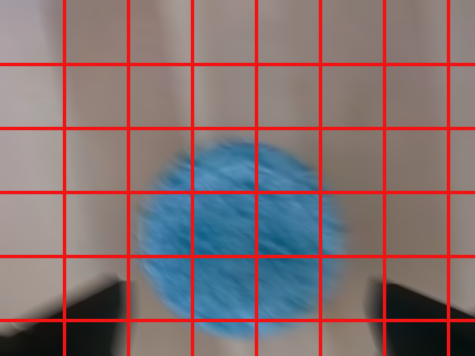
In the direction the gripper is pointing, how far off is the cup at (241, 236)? Something like 15 mm.
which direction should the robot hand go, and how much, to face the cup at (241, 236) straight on 1 mm left and 12 mm up should do it.
